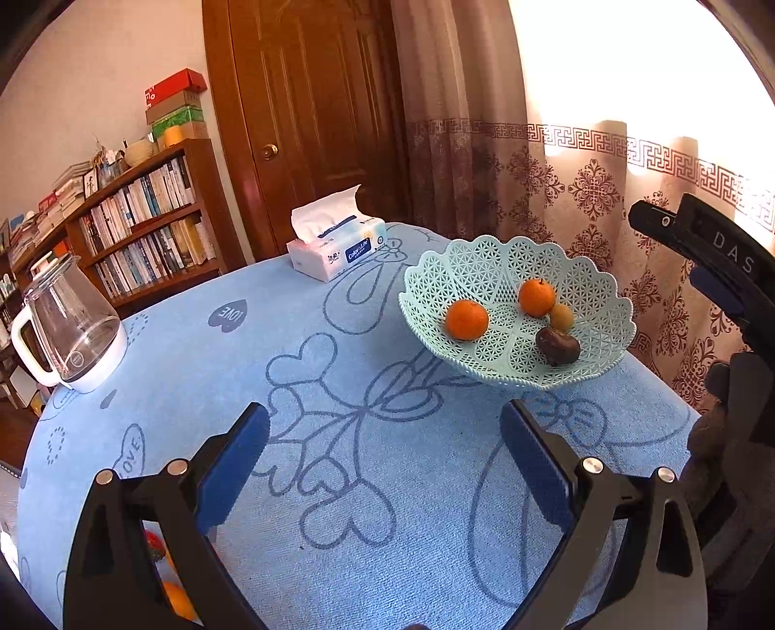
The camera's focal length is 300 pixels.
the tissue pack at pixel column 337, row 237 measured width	12.9 cm
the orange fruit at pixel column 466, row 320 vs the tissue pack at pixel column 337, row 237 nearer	the orange fruit
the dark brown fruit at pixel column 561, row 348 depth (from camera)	21.3 cm
